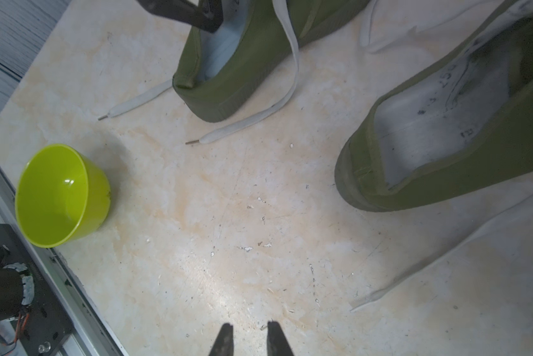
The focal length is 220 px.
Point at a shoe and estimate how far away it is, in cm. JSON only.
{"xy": [464, 128], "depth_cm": 18.1}
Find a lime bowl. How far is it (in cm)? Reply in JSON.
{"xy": [63, 199], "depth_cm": 29.0}
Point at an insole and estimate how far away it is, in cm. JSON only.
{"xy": [219, 51], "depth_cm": 20.3}
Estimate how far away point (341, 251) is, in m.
0.210
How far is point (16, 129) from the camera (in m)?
0.348
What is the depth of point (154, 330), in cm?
25.4
